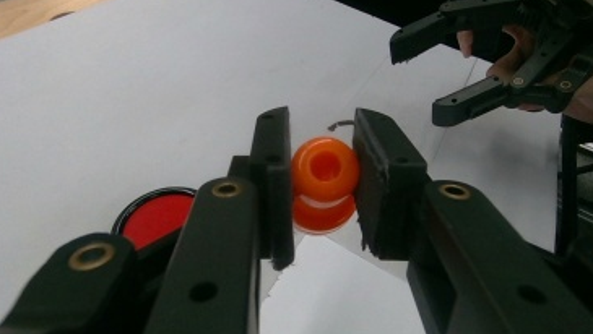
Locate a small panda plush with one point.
no small panda plush in view
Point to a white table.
75,115
